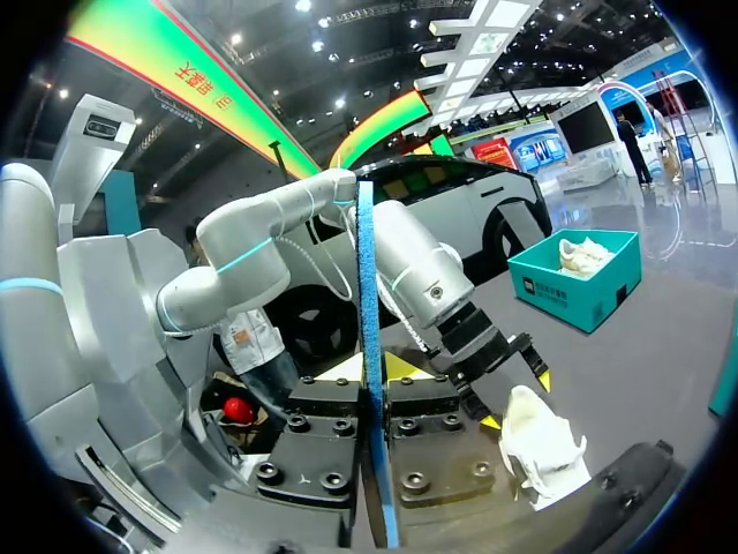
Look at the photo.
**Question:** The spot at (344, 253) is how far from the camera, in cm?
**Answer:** Approx. 267.5 cm

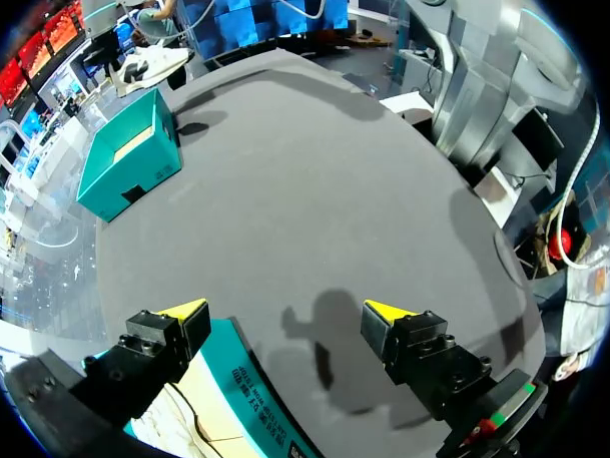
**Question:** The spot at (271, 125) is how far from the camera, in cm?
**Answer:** Approx. 51.3 cm

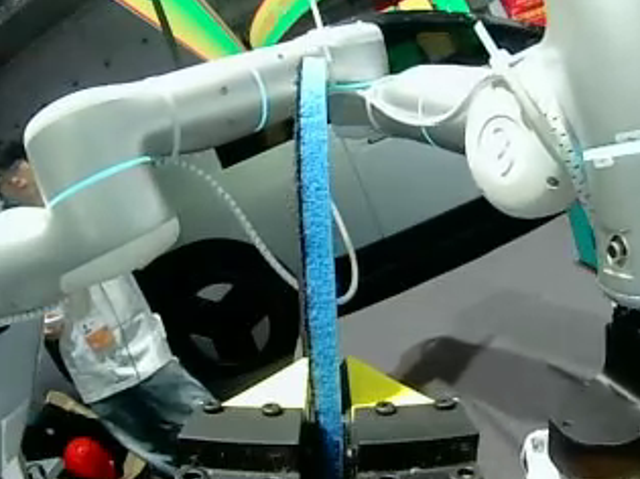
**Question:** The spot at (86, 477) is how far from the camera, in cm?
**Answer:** Approx. 138.2 cm

